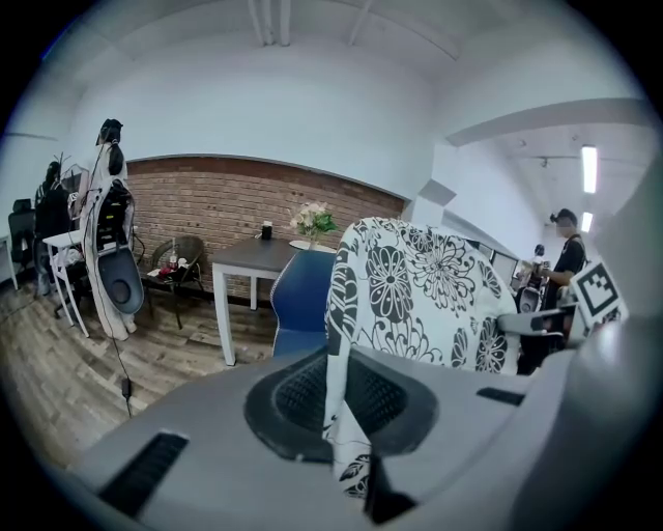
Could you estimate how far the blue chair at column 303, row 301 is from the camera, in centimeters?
72.2
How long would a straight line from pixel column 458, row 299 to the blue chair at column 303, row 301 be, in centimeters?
63.8
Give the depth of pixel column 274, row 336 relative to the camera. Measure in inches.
50.2
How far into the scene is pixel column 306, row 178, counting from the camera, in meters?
1.325
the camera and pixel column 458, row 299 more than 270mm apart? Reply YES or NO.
NO
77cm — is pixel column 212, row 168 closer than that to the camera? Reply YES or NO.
NO
